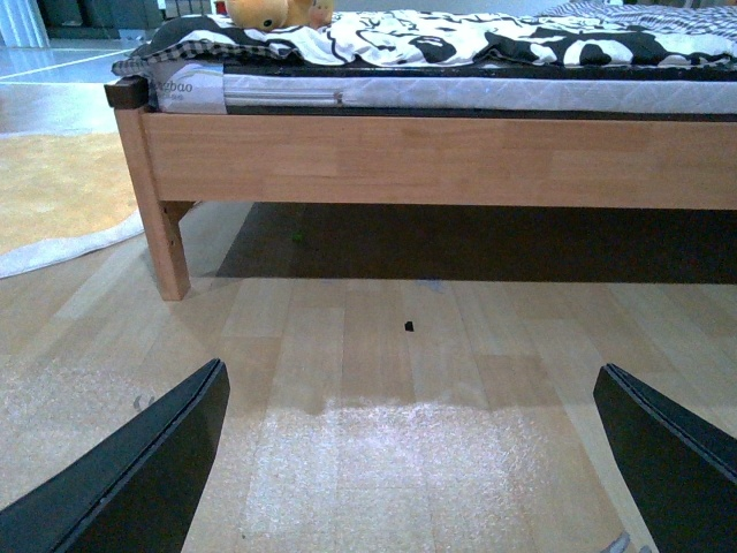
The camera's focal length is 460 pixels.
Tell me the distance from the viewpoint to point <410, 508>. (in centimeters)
61.4 cm
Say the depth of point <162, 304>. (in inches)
40.0 in
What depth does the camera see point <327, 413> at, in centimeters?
75.8 cm
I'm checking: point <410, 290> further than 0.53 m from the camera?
Yep
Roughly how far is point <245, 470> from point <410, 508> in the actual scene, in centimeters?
23.7 cm
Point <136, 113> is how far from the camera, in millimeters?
806 mm
